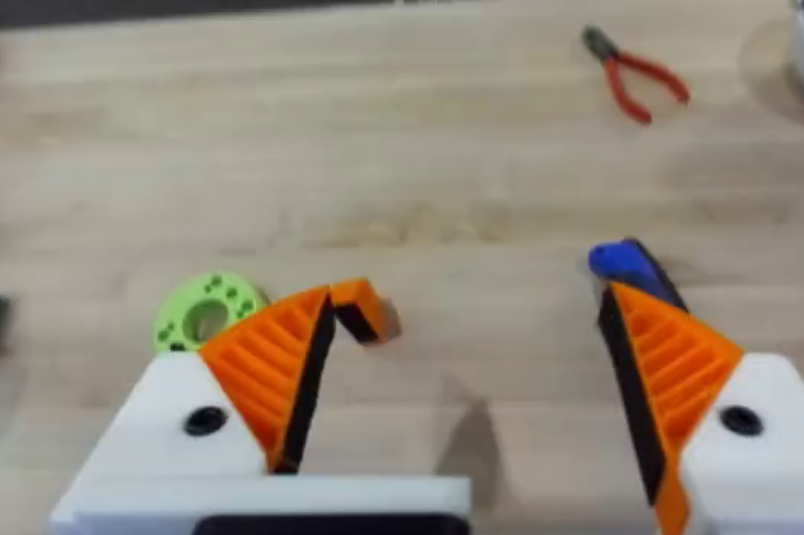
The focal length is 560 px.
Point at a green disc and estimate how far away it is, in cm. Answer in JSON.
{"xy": [218, 298], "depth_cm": 45.2}
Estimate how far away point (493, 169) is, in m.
0.508
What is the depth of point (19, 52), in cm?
65.7
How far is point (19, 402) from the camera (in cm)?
45.2
